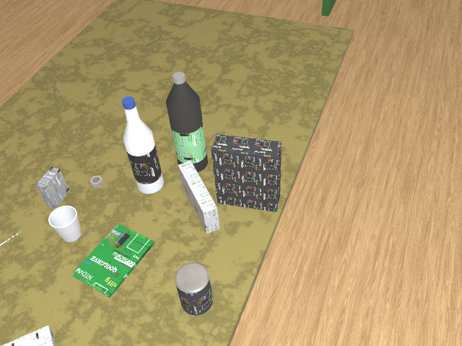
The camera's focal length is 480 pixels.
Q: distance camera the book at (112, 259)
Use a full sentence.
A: The book at (112, 259) is at a depth of 1.19 m.
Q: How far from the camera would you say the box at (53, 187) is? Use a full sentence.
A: From the lens, the box at (53, 187) is about 1.29 m away.
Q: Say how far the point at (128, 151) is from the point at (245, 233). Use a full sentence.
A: A straight line from the point at (128, 151) to the point at (245, 233) would be 0.37 m long.
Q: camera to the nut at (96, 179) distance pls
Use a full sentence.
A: The distance between the lens and the nut at (96, 179) is 1.38 m.
